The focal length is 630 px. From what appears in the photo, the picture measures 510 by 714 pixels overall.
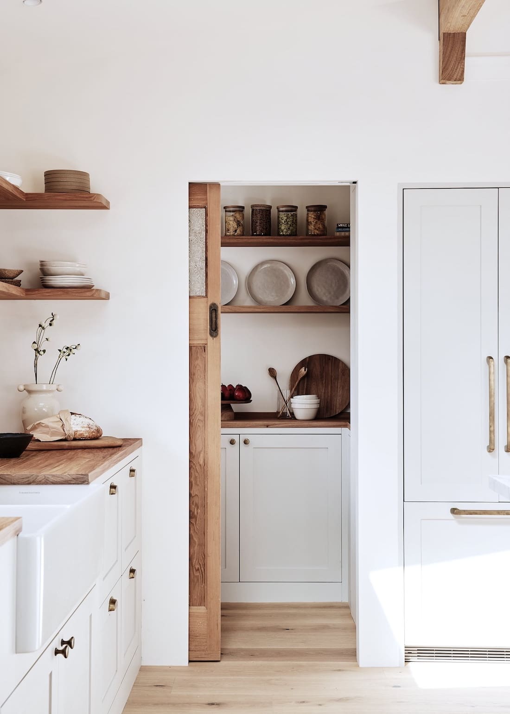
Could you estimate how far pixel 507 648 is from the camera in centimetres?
273

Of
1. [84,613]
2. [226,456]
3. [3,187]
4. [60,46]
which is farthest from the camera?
[226,456]

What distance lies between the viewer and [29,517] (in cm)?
148

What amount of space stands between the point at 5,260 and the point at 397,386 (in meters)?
1.79

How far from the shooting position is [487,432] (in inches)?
109

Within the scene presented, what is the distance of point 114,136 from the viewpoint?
272 centimetres

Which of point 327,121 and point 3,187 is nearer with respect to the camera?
point 3,187

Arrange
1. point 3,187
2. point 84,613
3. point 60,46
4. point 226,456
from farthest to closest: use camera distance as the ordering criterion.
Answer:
point 226,456, point 60,46, point 3,187, point 84,613

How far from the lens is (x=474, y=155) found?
2719mm

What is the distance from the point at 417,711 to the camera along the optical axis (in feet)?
7.68

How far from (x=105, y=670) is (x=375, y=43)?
265cm

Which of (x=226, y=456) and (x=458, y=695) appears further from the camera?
(x=226, y=456)

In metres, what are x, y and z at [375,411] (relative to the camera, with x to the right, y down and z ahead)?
(0.52, 0.23, 2.74)

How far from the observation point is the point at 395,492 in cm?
273

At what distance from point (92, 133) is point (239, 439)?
1.68 meters

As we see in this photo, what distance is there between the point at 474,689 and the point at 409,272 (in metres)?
1.72

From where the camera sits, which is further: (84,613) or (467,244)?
(467,244)

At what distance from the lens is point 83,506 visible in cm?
143

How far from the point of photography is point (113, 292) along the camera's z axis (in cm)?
273

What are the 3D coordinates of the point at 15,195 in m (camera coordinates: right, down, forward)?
(-0.92, -0.62, 2.42)

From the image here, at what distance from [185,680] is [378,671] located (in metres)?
0.81

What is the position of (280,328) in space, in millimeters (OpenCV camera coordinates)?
(155, -172, 3859)

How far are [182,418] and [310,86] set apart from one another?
1539mm
